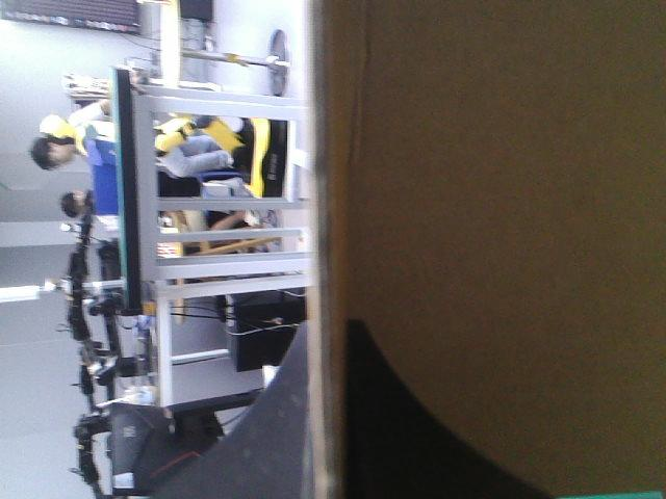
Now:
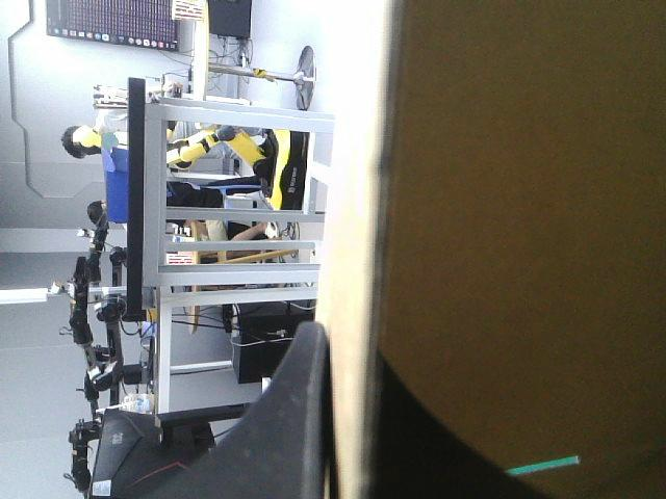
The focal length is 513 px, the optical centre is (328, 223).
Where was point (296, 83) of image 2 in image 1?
[269, 68]
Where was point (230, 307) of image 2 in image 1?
[223, 297]
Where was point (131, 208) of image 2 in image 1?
[125, 203]
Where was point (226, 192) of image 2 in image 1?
[202, 180]
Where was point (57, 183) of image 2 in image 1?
[24, 177]
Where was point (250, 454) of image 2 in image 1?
on the gripper
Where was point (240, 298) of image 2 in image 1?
[233, 289]
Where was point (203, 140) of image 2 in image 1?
[181, 129]
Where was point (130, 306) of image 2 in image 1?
[130, 301]
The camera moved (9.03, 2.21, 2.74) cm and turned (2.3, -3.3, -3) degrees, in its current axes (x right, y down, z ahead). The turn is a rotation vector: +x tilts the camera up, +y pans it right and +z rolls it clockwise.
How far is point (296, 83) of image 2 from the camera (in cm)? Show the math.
In image 1: (269, 68)
Lens distortion: small
Without the rotation = (269, 68) rotated by (-2.3, 3.3, 3) degrees = (307, 89)
Shift in x = 307 - 296 = 11 px
Pixels from centre = 307 - 328 = -21 px
Depth = (focal length * move right - pixels from centre * move ahead) / shift = (513 * 9.03 - (-21) * 2.74) / 11 = (4632.39 - (-57.54)) / 11 = 4689.93 / 11 = 426.4 cm
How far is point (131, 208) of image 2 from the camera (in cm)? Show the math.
In image 1: (125, 203)
Lens distortion: small
Without the rotation = (125, 203) rotated by (-2.3, 3.3, 3) degrees = (159, 214)
Shift in x = 159 - 131 = 28 px
Pixels from centre = 159 - 328 = -169 px
Depth = (focal length * move right - pixels from centre * move ahead) / shift = (513 * 9.03 - (-169) * 2.74) / 28 = (4632.39 - (-463.06)) / 28 = 5095.45 / 28 = 182.0 cm
